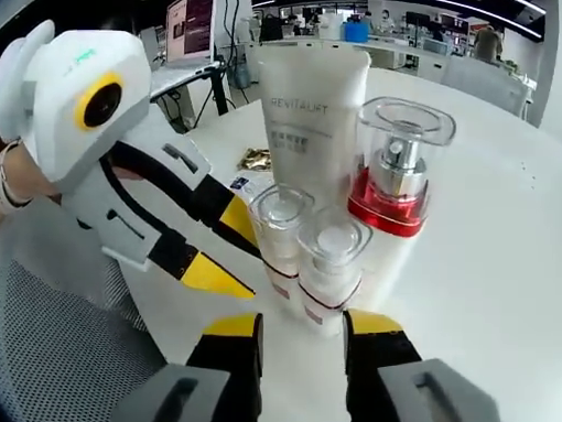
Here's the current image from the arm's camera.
Input: Tell me the distance between the tube located at column 306, row 121 and the spot at column 317, row 71. Measure in centimeters.
Output: 2.4 cm.
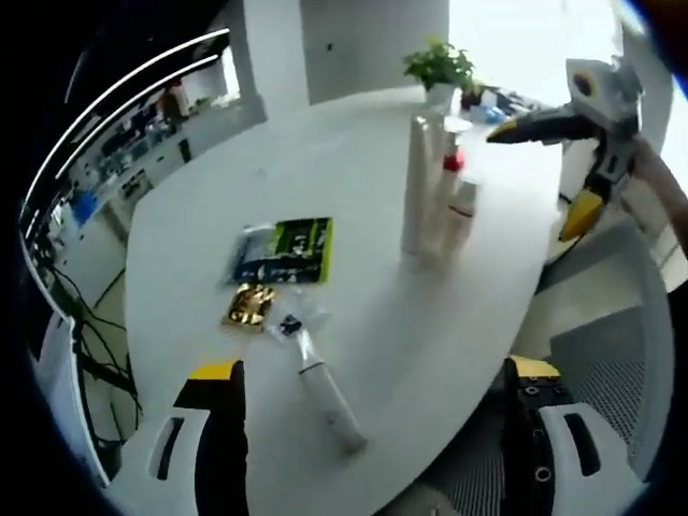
Input: Tell me the distance between the slim white pump bottle located at column 327, row 396 and the spot at column 349, row 386. Measure in centimeters.
Output: 3.4 cm.
